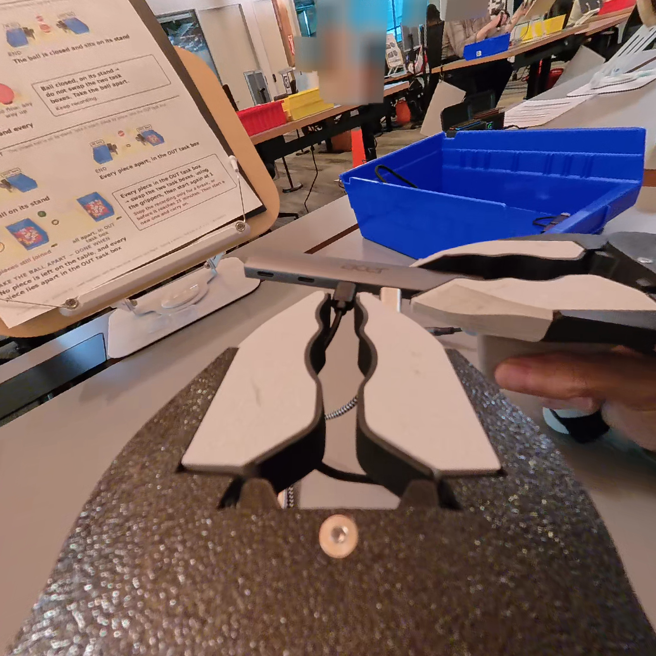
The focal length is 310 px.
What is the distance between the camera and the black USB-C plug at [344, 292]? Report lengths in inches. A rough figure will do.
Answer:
6
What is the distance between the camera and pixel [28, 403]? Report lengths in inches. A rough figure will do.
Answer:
16
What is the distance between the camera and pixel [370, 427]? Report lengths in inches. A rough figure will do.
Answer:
3
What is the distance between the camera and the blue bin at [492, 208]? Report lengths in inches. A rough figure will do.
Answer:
10
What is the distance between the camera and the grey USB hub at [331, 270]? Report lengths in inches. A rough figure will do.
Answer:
6
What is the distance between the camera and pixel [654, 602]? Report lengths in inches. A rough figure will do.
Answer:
5
